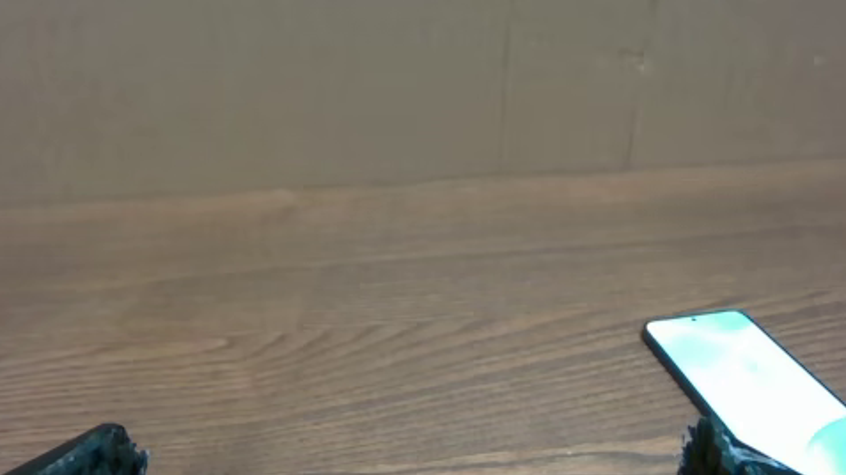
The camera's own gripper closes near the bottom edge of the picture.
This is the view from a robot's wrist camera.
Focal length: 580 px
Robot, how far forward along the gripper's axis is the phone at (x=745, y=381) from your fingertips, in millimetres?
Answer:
198 mm.
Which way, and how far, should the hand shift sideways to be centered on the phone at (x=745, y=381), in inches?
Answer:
Close to 7.6 in right.
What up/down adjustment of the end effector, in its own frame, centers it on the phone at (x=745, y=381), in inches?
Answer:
Move 5.7 in down.
